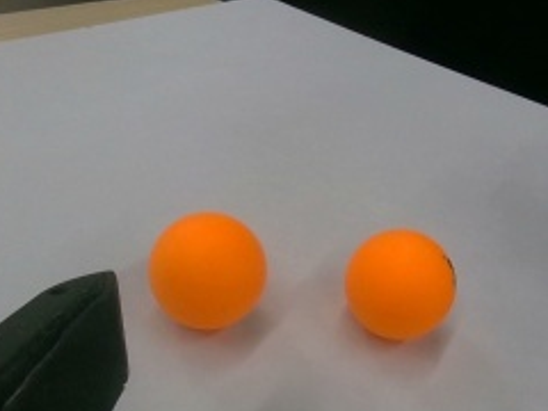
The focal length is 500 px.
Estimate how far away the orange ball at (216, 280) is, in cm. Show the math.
True size: about 3.7 cm
Edge pixels: (166, 230), (247, 311)
Size in pixels = sqrt((247 - 166)^2 + (311 - 230)^2) = 115 px
Depth = focal length * true size / size in pixels = 500 * 3.7 / 115 = 16.1 cm
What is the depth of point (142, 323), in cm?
17.5
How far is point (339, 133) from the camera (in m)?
0.304
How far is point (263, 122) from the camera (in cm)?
29.9
